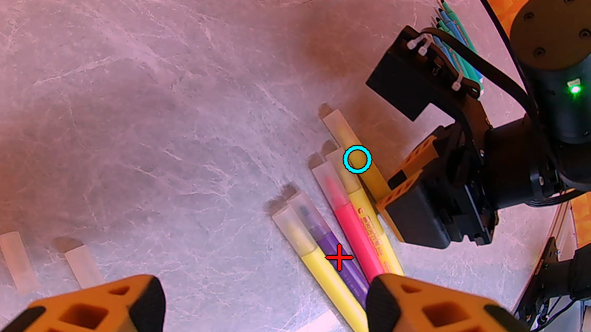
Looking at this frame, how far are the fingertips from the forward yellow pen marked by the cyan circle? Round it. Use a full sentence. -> The straight-line distance between the gripper tips and the forward yellow pen marked by the cyan circle is 20 cm.
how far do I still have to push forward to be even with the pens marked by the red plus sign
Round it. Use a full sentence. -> Looking down the gripper's axis, the fingertips are behind the pens marked by the red plus sign by 9 cm.
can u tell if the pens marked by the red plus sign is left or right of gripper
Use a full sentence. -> Relative to my fingers, the pens marked by the red plus sign is on my right.
